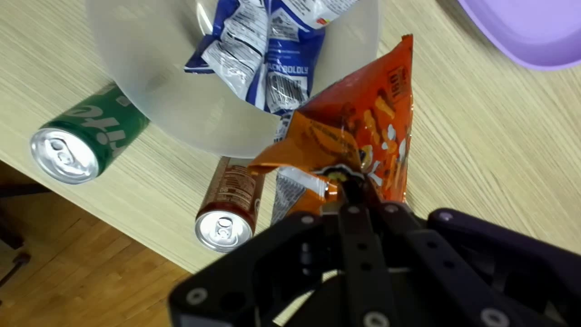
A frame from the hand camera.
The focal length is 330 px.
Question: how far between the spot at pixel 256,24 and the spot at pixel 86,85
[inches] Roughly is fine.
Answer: Approximately 8in

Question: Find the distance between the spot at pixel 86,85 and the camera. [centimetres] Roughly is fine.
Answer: Approximately 35cm

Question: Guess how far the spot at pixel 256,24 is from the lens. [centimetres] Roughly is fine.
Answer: Approximately 26cm

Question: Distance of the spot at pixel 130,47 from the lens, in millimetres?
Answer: Approximately 281mm

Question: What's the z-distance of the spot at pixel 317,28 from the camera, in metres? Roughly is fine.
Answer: Approximately 0.26m

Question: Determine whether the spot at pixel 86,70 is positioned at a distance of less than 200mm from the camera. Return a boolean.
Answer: False

